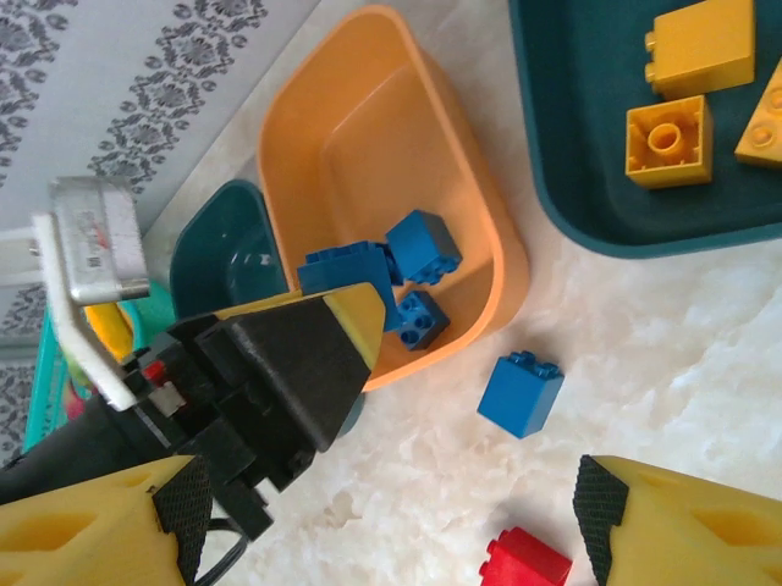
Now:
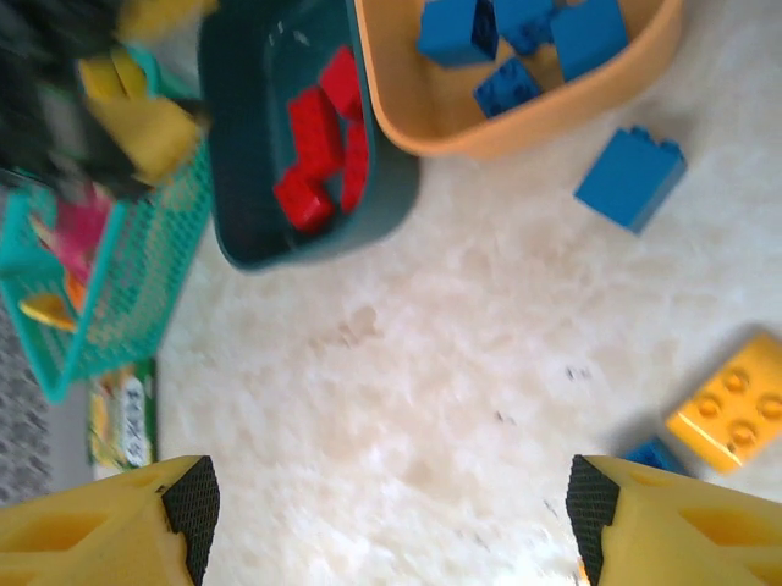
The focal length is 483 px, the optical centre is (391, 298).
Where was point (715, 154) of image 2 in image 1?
[581, 362]
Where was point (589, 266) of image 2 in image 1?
[510, 455]
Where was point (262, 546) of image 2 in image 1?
out of view
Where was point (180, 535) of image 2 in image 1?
on the gripper
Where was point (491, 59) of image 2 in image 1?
[403, 284]
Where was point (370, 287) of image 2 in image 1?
[344, 474]
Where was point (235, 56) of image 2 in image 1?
[206, 283]
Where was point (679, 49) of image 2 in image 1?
[538, 278]
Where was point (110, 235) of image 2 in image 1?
hidden
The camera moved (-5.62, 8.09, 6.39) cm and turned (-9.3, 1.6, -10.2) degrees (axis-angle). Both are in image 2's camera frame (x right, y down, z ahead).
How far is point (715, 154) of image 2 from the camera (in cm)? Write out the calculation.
Match in image 1: (581, 362)
Lens distortion: small
Without the rotation = (581, 362) rotated by (9.3, -1.6, 10.2) degrees = (556, 314)
Parallax in y = 314 - 154 = 160 px
Pixels from centre = 314 - 298 = 16 px
Depth = (focal length * move down - pixels from centre * move ahead) / parallax = (483 * 8.09 - 16 * 6.39) / 160 = (3907.47 - 102.24) / 160 = 3805.23 / 160 = 23.8 cm
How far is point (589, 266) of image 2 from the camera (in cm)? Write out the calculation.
Match in image 1: (510, 455)
Lens distortion: small
Without the rotation = (510, 455) rotated by (9.3, -1.6, 10.2) degrees = (470, 388)
Parallax in y = 388 - 266 = 122 px
Pixels from centre = 388 - 298 = 90 px
Depth = (focal length * move down - pixels from centre * move ahead) / parallax = (483 * 8.09 - 90 * 6.39) / 122 = (3907.47 - 575.1) / 122 = 3332.37 / 122 = 27.3 cm
